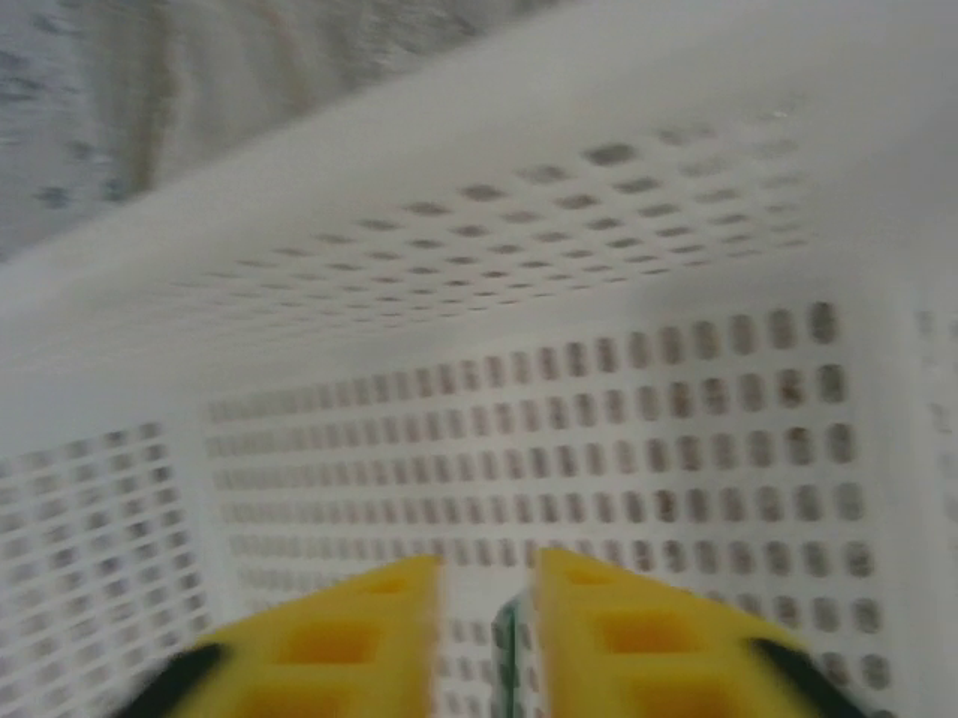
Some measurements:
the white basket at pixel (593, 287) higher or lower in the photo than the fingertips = Higher
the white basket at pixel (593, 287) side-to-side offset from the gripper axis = Right: 1.2 inches
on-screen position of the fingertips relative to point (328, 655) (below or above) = Above
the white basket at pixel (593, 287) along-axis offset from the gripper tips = 3.4 inches
